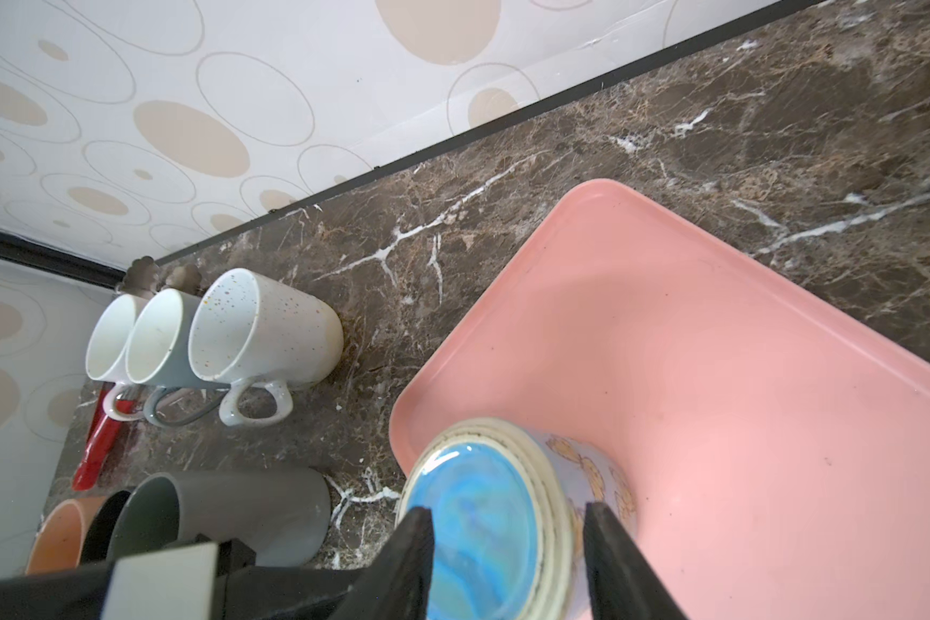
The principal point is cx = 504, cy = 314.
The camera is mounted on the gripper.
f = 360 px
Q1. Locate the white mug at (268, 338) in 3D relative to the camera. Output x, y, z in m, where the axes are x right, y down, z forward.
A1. (-0.192, 0.015, 0.287)

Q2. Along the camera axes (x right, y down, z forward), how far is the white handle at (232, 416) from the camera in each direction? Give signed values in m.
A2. (-0.210, 0.070, 0.273)

